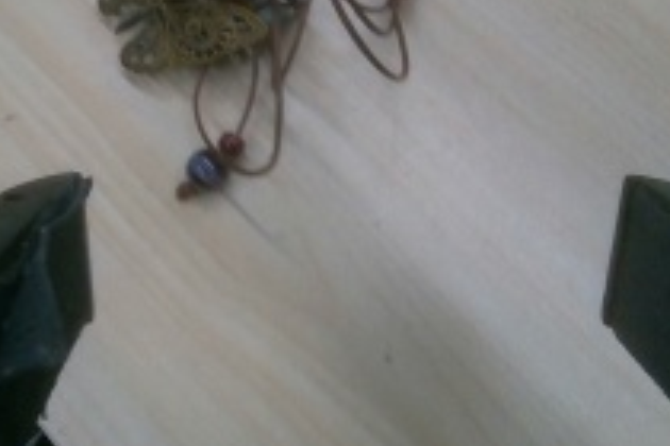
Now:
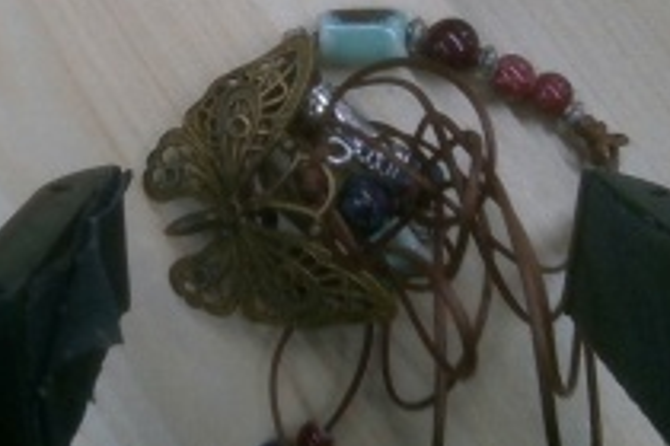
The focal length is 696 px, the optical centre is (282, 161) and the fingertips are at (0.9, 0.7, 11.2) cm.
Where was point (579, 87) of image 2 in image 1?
out of view
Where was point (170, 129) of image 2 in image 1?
out of view
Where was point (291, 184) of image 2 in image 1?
out of view
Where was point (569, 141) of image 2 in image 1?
out of view
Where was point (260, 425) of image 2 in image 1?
[190, 145]
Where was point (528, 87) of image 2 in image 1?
out of view
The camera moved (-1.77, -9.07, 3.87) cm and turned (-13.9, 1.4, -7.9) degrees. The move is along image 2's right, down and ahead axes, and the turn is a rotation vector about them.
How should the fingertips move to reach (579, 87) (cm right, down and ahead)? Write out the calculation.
Same point in image 1: out of view, so can't triangulate
Depth by eye ≈ 12.3 cm
Right of the camera = (x - centre x) * depth / focal length = (579 - 282) * 12.3 / 696 = 5.2 cm
Down from the camera = (y - centre y) * depth / focal length = (87 - 161) * 12.3 / 696 = -1.3 cm
From the fingertips = (right, down, depth) - fingertips = (5.2, -1.3, 12.3) - (0.9, 0.7, 11.2) = (4.3, -2.0, 1.1) cm
Between the fingers? no
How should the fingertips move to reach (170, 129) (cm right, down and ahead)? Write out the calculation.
Same point in image 1: out of view, so can't triangulate
Depth by eye ≈ 11.8 cm
Right of the camera = (x - centre x) * depth / focal length = (170 - 282) * 11.8 / 696 = -1.9 cm
Down from the camera = (y - centre y) * depth / focal length = (129 - 161) * 11.8 / 696 = -0.5 cm
From the fingertips = (right, down, depth) - fingertips = (-1.9, -0.5, 11.8) - (0.9, 0.7, 11.2) = (-2.8, -1.2, 0.6) cm
Between the fingers? maybe
